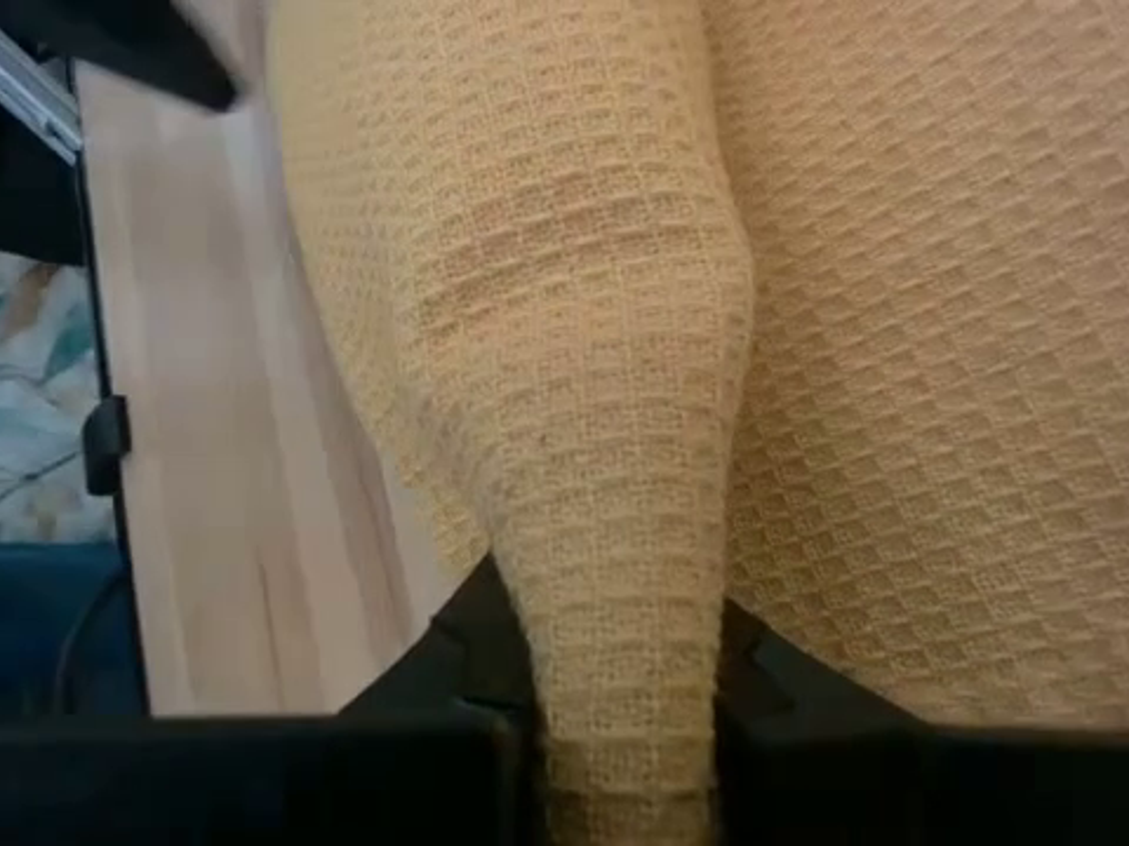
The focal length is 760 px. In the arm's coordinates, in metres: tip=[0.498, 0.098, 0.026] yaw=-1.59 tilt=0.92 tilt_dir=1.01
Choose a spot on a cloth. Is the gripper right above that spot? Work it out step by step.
Cloth: pixel (782, 269)
Spot straight below the gripper: (682, 547)
Gap right in the picture ≈ 0.019 m
Gap up in the picture ≈ 0.042 m
Picture right, in the arm's axes = (cos(yaw), sin(yaw)) = (cos(-1.59), sin(-1.59)) = (-0.019, -1.000)
Picture up, in the arm's axes = (-sin(yaw), cos(yaw)) = (1.000, -0.019)
Move = gap right × picture right + gap up × picture up = 0.019 × (-0.019, -1.000) + 0.042 × (1.000, -0.019) = (0.042, -0.020) m
New position = tip + move = (0.498, 0.098) + (0.042, -0.020) = (0.540, 0.078) m
Distance to move = √(0.042² + (-0.020)²) = 0.047 m
Lined up (within 0.02 m)? 0.047 ≥ 0.02, so no
